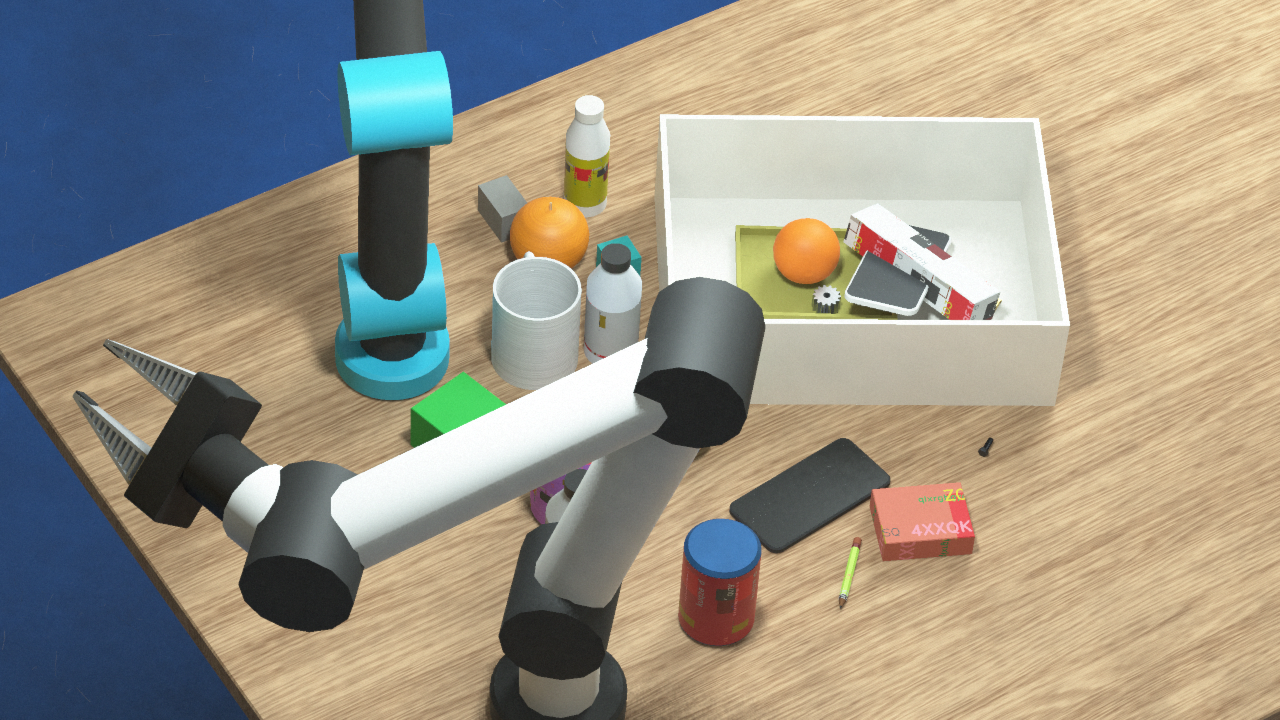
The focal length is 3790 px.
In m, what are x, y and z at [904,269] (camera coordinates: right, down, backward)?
(0.275, -0.094, -3.932)

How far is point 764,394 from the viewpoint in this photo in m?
3.847

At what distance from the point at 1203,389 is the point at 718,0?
5.136 feet

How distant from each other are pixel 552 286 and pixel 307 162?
1239 mm

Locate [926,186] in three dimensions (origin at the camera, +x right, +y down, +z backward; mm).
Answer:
(307, -186, -4050)

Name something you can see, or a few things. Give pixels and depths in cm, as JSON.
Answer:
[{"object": "phone", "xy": [809, 495], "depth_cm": 376.6}, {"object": "gear", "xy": [826, 300], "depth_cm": 392.8}]

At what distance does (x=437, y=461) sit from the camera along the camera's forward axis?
10.392 ft

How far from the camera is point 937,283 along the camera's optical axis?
390.4cm

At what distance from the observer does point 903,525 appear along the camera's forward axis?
371.9 centimetres

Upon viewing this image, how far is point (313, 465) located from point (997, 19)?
4.454 ft

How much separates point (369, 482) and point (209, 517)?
1.921ft

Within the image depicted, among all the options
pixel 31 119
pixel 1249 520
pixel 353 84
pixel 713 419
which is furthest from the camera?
pixel 31 119

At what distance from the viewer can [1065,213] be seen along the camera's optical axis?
13.337 feet

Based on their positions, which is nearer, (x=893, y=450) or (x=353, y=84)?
(x=353, y=84)

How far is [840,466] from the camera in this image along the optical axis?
379.4 centimetres

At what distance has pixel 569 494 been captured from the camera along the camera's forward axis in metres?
3.572

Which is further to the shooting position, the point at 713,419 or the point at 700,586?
the point at 700,586

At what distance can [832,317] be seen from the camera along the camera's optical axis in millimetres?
3924
